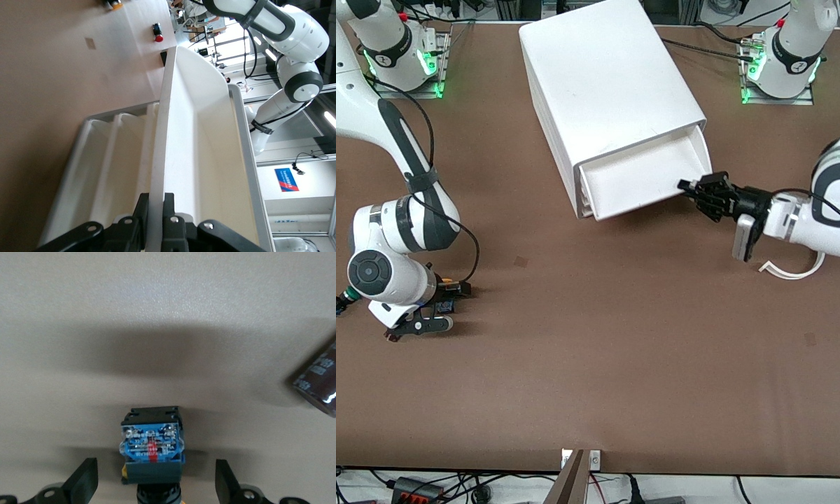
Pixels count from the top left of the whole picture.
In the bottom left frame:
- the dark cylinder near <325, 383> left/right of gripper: right
